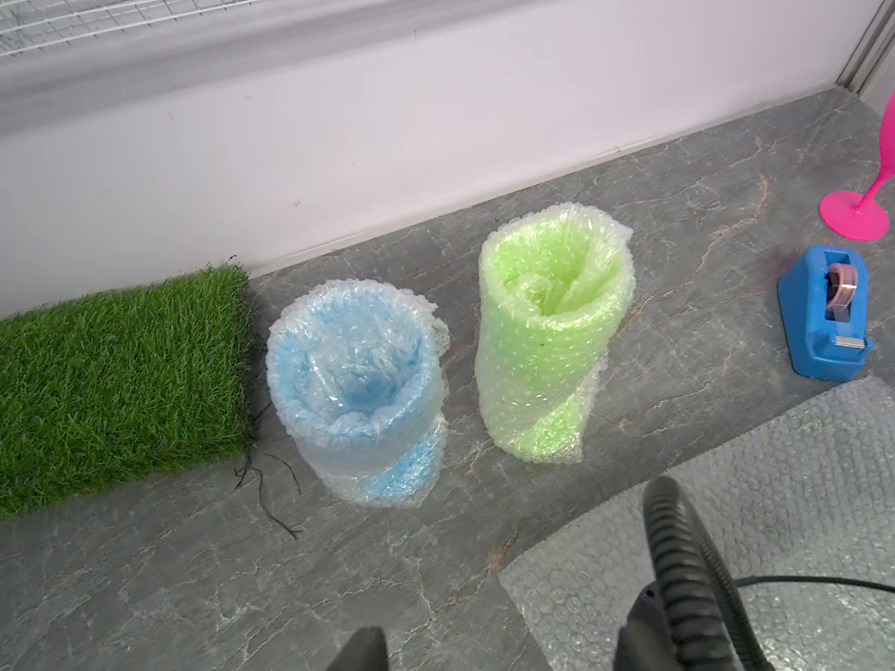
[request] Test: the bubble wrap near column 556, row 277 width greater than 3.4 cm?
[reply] yes
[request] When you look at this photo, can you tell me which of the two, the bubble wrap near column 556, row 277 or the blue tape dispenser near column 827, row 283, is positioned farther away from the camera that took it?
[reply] the blue tape dispenser
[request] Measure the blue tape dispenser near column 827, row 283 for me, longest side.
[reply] 12.2 cm
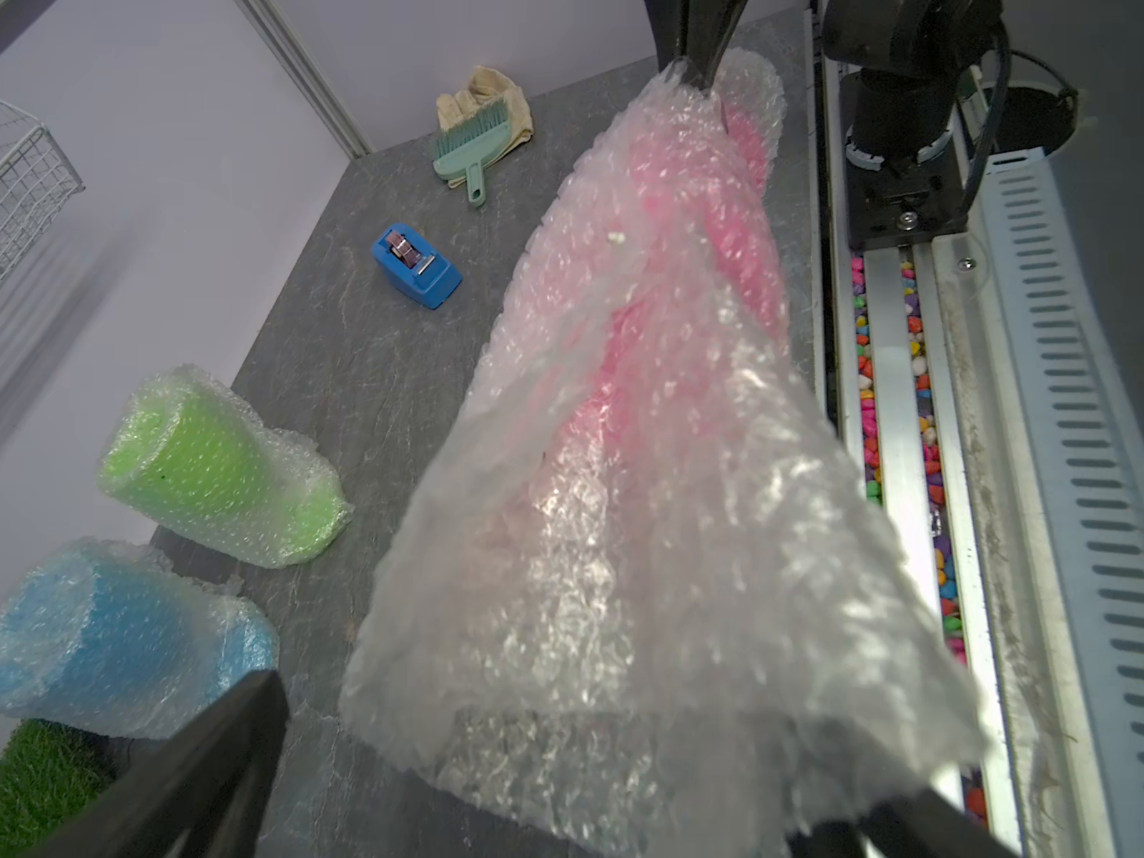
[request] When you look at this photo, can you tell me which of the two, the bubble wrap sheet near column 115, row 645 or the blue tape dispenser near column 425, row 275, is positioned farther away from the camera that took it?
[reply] the blue tape dispenser
